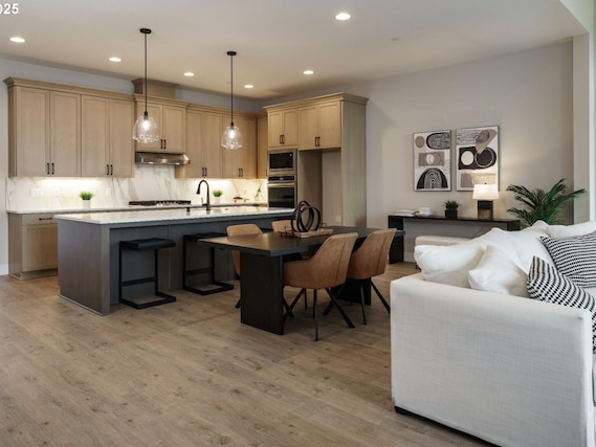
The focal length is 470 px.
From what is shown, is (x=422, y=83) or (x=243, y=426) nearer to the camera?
(x=243, y=426)

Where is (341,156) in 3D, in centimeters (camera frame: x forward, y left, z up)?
(710, -67, 102)

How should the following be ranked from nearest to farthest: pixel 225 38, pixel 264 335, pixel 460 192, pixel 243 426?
pixel 243 426 → pixel 264 335 → pixel 225 38 → pixel 460 192

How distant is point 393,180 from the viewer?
7.25m

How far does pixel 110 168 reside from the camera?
7.05 m

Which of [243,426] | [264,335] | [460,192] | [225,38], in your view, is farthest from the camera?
[460,192]

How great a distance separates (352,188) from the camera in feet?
24.1

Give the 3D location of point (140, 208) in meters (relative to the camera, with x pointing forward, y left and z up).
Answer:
(7.09, 2.36, 0.22)

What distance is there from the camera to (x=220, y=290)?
5.27 metres

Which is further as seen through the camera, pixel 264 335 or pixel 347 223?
pixel 347 223

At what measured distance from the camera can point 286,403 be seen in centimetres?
256

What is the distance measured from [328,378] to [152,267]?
2.91m

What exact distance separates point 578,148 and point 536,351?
4.26 meters

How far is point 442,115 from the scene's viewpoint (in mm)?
6626

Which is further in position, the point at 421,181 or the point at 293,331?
the point at 421,181

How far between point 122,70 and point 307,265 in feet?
15.9

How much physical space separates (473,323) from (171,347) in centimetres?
228

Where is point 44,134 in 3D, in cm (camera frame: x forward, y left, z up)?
(639, 342, 120)

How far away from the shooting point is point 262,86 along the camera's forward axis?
26.1 feet

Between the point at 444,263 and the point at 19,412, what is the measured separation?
7.74ft

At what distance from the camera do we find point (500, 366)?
78.6 inches

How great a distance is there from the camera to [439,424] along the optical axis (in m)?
2.29

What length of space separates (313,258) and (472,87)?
13.6 ft
